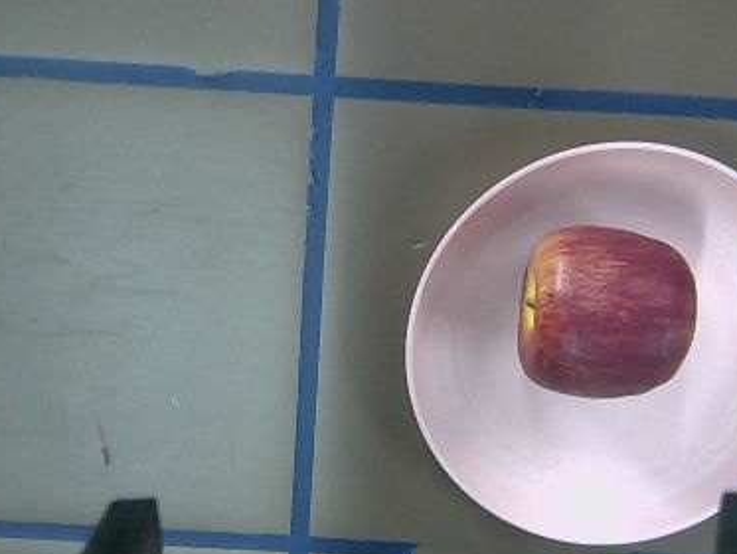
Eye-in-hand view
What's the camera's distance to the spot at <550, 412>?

46.2 centimetres

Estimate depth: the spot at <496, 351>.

45.4 centimetres

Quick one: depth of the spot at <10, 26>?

42.4 centimetres

